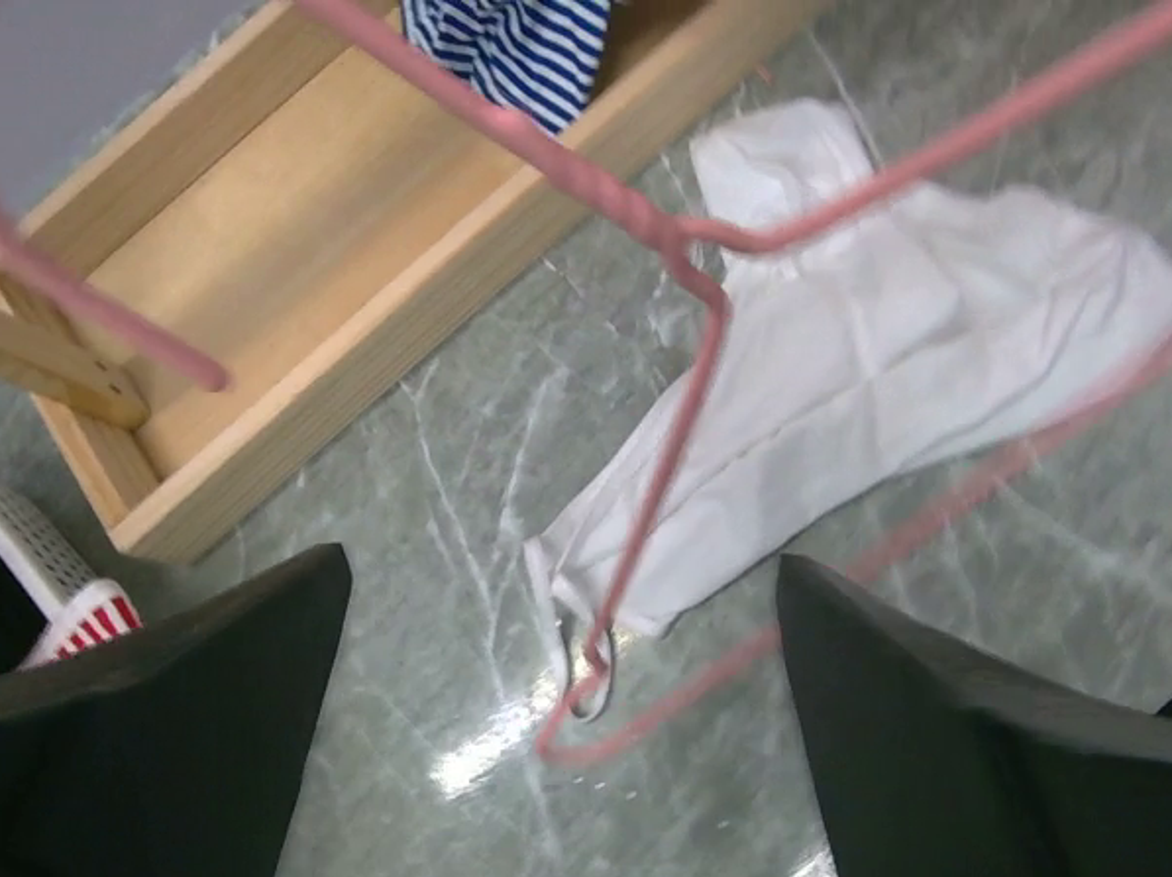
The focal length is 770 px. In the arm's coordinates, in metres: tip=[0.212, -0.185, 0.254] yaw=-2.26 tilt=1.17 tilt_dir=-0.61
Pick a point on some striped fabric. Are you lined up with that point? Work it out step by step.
Striped fabric: at (527, 53)
Spot straight below the gripper: (678, 649)
Error right in the image ≈ -0.077 m
Error up in the image ≈ 0.338 m
Image right, in the arm's axes = (cos(yaw), sin(yaw)) = (cos(-2.26), sin(-2.26)) = (-0.636, -0.772)
Image up, in the arm's axes = (-sin(yaw), cos(yaw)) = (0.772, -0.636)
Move = error right × image right + error up × image up = -0.077 × (-0.636, -0.772) + 0.338 × (0.772, -0.636) = (0.310, -0.156) m
Goal = tip + move = (0.212, -0.185) + (0.310, -0.156) = (0.522, -0.341) m
Length of the move = √(0.310² + (-0.156)²) = 0.347 m
Lined up (within 0.02 m)? 0.347 ≥ 0.02, so no
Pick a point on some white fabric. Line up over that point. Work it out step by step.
White fabric: at (945, 324)
Spot straight below the gripper: (678, 649)
Error right in the image ≈ 0.131 m
Error up in the image ≈ 0.147 m
Image right, in the arm's axes = (cos(yaw), sin(yaw)) = (cos(-2.26), sin(-2.26)) = (-0.636, -0.772)
Image up, in the arm's axes = (-sin(yaw), cos(yaw)) = (0.772, -0.636)
Move = error right × image right + error up × image up = 0.131 × (-0.636, -0.772) + 0.147 × (0.772, -0.636) = (0.030, -0.195) m
Goal = tip + move = (0.212, -0.185) + (0.030, -0.195) = (0.242, -0.380) m
Length of the move = √(0.030² + (-0.195)²) = 0.197 m
Lined up before the move (within 0.02 m)? 0.197 ≥ 0.02, so no
